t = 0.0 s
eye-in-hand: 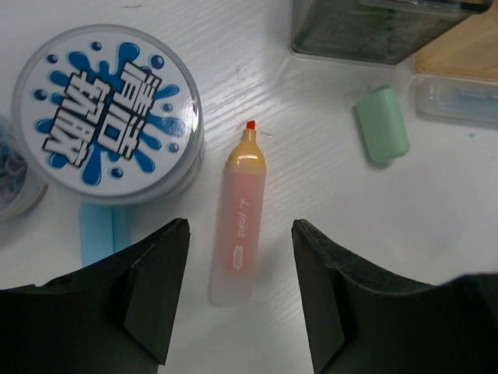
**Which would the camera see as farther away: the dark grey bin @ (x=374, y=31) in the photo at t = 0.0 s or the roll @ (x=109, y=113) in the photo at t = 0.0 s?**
The dark grey bin is more distant.

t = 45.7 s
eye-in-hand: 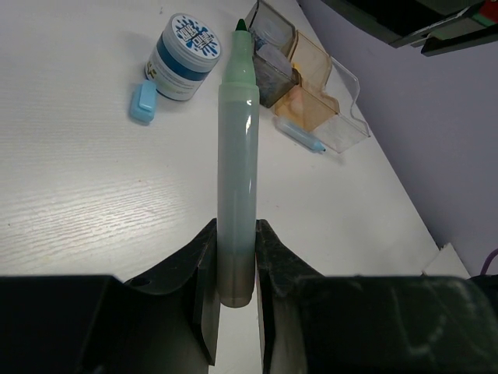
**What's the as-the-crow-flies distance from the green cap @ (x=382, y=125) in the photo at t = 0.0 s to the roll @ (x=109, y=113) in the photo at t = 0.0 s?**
Straight line: 14.6 cm.

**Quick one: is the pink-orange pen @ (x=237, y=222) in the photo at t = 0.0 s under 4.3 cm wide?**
yes

